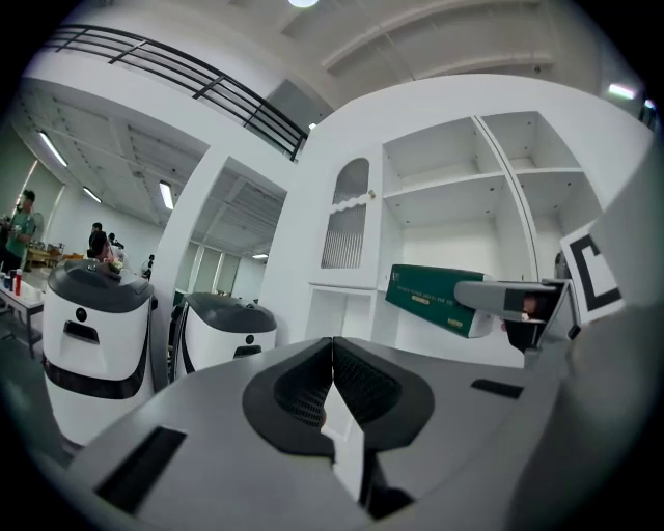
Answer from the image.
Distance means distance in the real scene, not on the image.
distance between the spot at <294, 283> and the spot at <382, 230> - 0.814 meters
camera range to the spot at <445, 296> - 0.166 meters
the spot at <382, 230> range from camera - 0.478 meters
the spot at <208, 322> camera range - 0.613 meters
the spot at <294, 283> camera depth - 1.123 meters
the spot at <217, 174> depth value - 1.167 meters
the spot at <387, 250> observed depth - 0.504 meters
